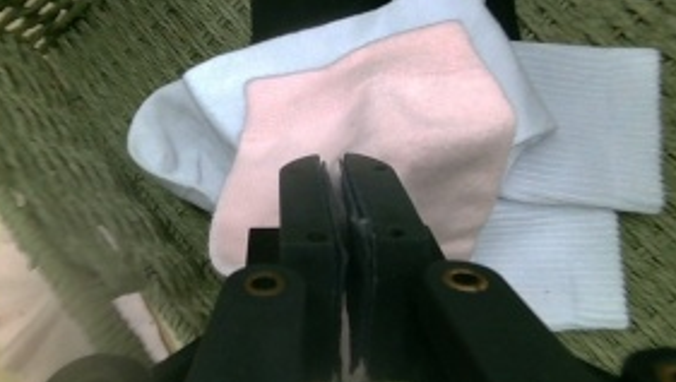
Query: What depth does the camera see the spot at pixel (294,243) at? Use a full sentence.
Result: The distance between the lens and the spot at pixel (294,243) is 0.080 metres.
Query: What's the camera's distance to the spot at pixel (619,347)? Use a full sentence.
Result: Judging by eye, the spot at pixel (619,347) is 0.233 metres from the camera.
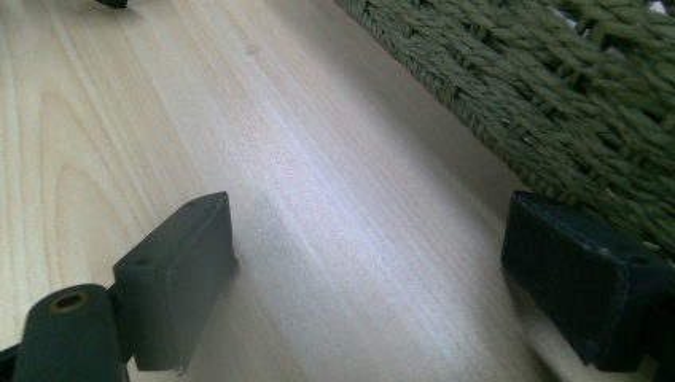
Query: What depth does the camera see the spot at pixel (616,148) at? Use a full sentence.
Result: The distance between the lens and the spot at pixel (616,148) is 0.081 metres.
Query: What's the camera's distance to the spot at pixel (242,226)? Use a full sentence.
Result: Judging by eye, the spot at pixel (242,226) is 0.107 metres from the camera.
